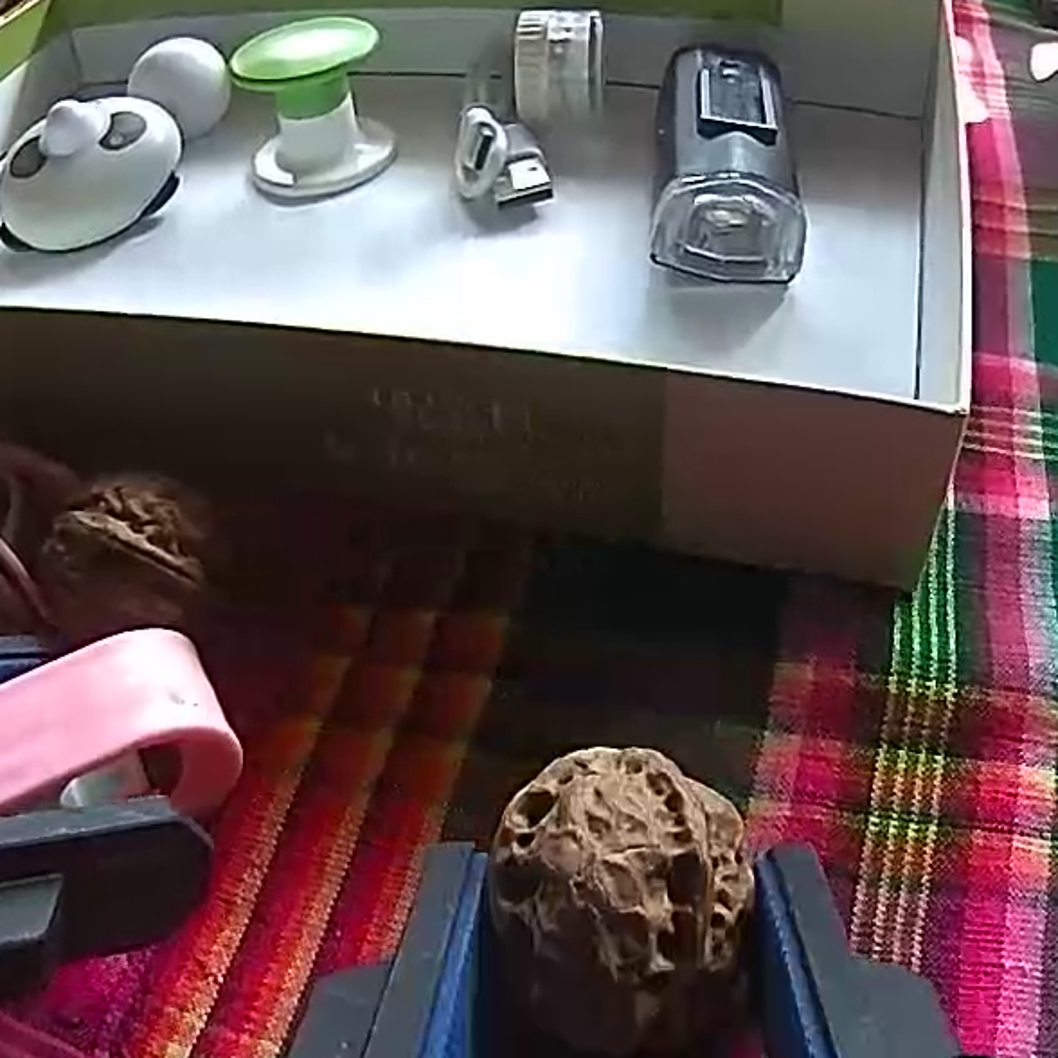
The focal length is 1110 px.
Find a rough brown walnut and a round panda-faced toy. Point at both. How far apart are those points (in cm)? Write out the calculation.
Rough brown walnut: at (621, 884), depth: about 10.4 cm
Round panda-faced toy: at (92, 170), depth: about 21.3 cm
Offset across the image: about 16.8 cm
Depth offset = 21.3 - 10.4 = 10.9 cm
Total distance = sqrt(offset across the image^2 + depth offset^2) = sqrt(16.8^2 + 10.9^2) = 20.0 cm
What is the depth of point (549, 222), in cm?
21.4
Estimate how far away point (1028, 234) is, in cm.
21.4
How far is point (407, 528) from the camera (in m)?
0.165
